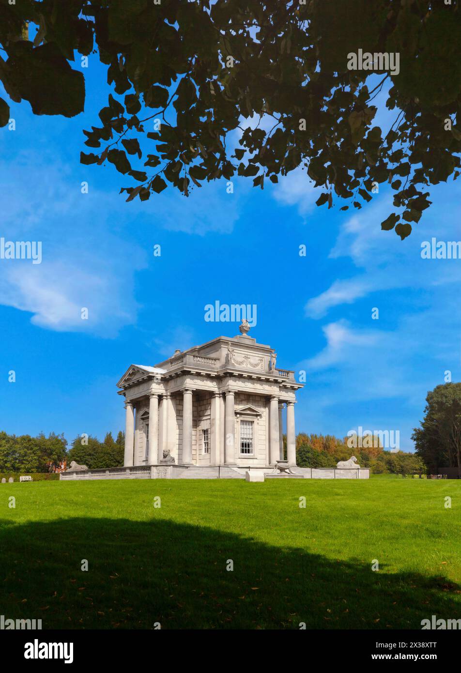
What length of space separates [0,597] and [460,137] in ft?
30.0

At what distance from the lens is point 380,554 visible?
11523 millimetres

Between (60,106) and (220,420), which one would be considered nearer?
(60,106)

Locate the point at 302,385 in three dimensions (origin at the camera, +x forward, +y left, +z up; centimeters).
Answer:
(4756, -662, -450)

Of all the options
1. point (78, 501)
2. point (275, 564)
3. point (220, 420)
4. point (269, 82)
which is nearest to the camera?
point (269, 82)

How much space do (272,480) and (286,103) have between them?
2797cm

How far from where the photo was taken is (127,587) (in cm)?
863

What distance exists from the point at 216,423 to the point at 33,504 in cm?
2566

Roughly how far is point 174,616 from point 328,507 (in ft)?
37.7

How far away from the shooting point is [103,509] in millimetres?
16562

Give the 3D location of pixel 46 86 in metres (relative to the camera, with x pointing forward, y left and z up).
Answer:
(4.04, 1.43, 1.94)

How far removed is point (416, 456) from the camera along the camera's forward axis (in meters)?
79.4

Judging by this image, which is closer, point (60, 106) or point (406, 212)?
point (60, 106)

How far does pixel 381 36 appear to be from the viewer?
5.61m

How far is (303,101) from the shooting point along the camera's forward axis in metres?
6.39

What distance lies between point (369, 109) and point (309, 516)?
12326 millimetres

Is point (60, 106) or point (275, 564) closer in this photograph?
point (60, 106)

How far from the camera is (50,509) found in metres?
16.3

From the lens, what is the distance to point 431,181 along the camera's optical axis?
8.01 meters

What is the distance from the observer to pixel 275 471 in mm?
38781

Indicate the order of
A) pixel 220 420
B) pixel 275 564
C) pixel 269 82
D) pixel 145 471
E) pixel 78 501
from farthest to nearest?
1. pixel 220 420
2. pixel 145 471
3. pixel 78 501
4. pixel 275 564
5. pixel 269 82

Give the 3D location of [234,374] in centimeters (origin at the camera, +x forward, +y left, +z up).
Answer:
(4238, -30, -310)

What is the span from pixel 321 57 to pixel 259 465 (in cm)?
4106
